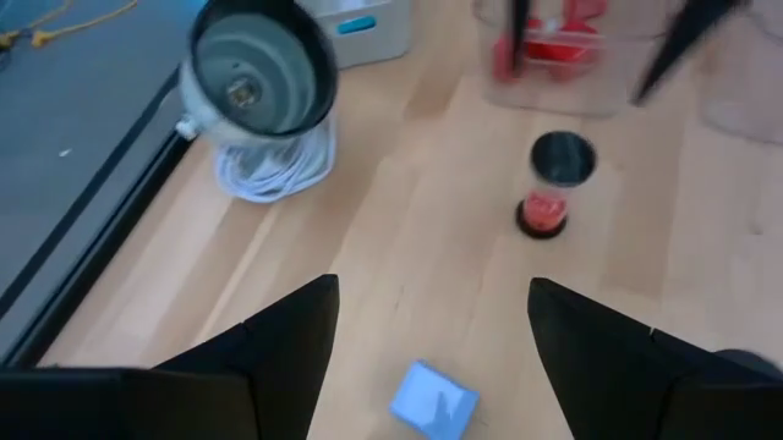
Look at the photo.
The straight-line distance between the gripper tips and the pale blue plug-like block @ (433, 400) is 0.22 meters.
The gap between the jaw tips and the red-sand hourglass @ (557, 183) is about 0.20 meters.
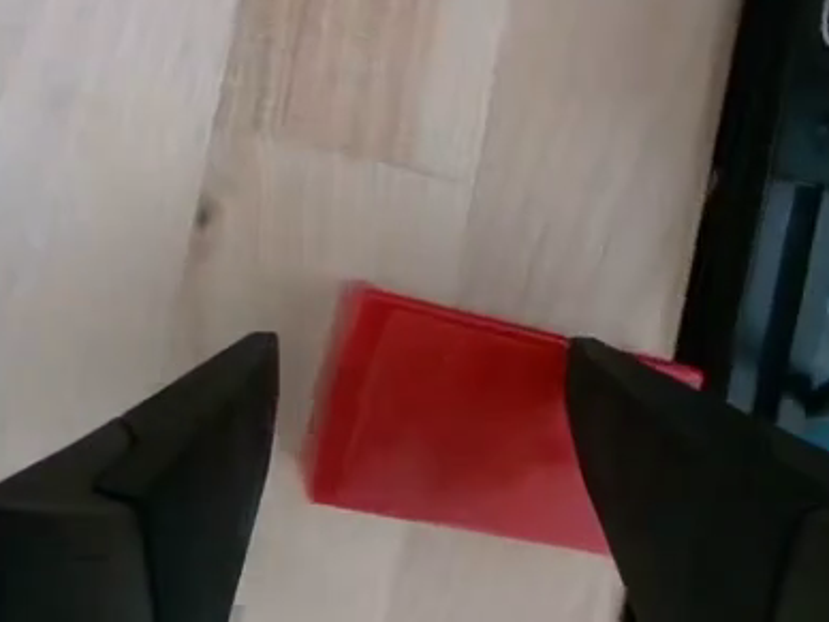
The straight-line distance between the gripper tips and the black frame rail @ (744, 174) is 0.08 meters.
